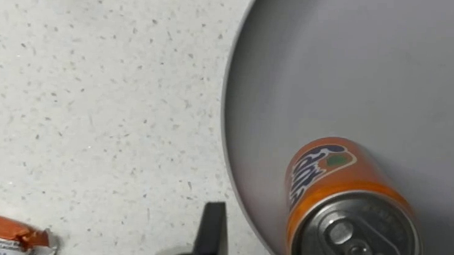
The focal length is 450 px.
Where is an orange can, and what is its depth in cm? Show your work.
Position in the image: (353, 238)
Edge pixels: (287, 223), (414, 223)
Size in the image = 414 − 287 = 127 px
True size ≈ 5.1 cm
Depth = focal length × true size ÷ size in the image = 450 × 5.1 ÷ 127 = 18.1 cm
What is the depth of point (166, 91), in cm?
26.8
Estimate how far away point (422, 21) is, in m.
0.258
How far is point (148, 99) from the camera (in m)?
0.269
